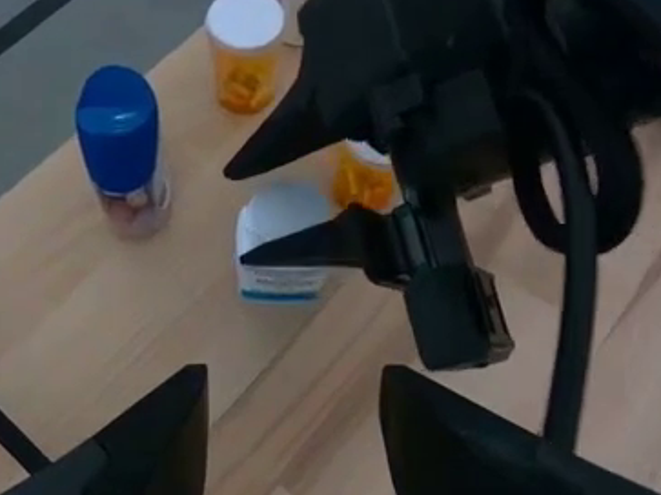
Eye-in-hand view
the blue-topped bottle max extent (inches): 3.9
farther object (the white cap seen at (243, 17) | the blue-topped bottle): white cap
the blue-topped bottle span across (inches): 1.5
straight-line distance the blue-topped bottle seen at (119, 117) to the white cap seen at (243, 17) (inches): 4.2
